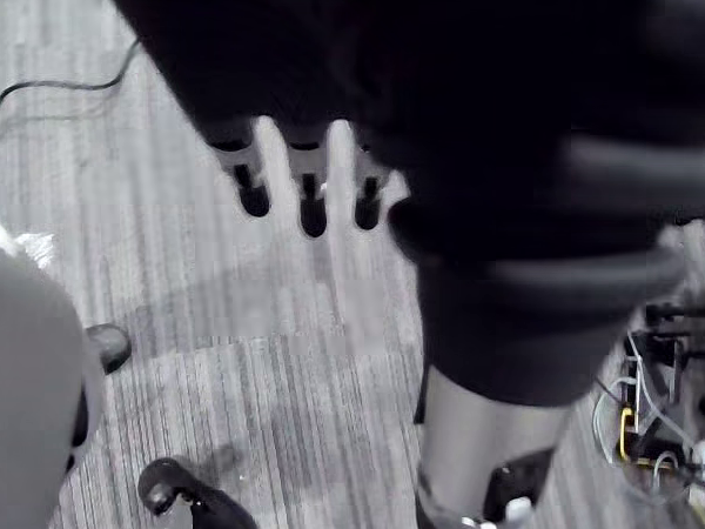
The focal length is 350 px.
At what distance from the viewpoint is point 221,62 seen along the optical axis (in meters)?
0.106

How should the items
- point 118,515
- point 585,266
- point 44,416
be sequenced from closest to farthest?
point 585,266 → point 44,416 → point 118,515

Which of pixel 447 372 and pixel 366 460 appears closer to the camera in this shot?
pixel 447 372

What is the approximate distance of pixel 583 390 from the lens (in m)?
0.111

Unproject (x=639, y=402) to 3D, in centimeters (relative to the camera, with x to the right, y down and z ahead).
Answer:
(66.4, 32.0, 81.2)

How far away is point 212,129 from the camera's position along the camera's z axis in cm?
14.3

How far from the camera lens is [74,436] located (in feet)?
0.633

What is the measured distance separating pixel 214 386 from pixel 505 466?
1.694 ft

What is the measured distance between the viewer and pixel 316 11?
0.266 ft

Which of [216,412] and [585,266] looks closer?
[585,266]

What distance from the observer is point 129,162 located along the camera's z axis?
0.536 m

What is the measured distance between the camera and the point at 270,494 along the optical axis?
0.549m

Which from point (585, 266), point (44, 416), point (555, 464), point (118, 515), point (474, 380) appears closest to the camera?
point (585, 266)

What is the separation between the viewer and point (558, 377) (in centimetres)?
10.4

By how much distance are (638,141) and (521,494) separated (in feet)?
0.385

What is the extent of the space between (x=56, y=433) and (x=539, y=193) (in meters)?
0.233

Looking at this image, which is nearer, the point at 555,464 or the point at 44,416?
the point at 44,416

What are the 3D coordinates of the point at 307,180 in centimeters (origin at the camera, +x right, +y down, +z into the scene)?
(-2.3, -4.2, 18.0)

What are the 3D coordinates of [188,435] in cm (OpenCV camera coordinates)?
(-24.3, 25.4, 52.6)

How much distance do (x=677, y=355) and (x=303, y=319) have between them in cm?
89.5

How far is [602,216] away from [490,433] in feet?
0.255

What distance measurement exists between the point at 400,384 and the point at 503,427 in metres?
0.556

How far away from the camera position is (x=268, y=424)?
0.560 meters
